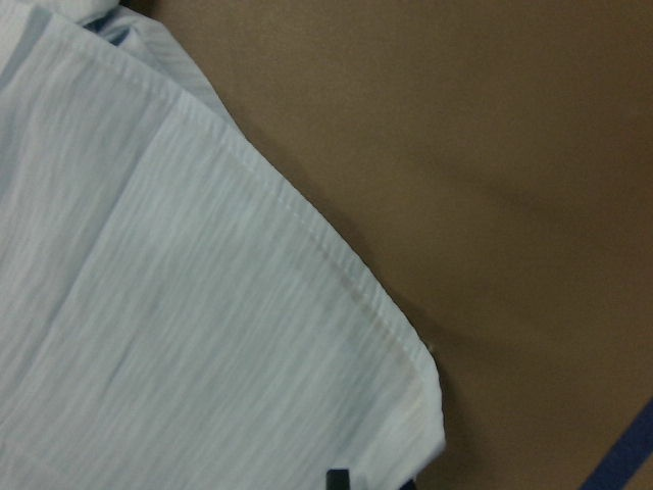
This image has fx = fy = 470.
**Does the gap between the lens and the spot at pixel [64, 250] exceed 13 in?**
No

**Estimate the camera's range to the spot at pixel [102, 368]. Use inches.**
Approximately 7.2 in

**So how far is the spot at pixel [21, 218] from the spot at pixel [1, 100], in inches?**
Approximately 1.8 in

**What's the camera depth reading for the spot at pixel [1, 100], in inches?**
Approximately 6.9 in

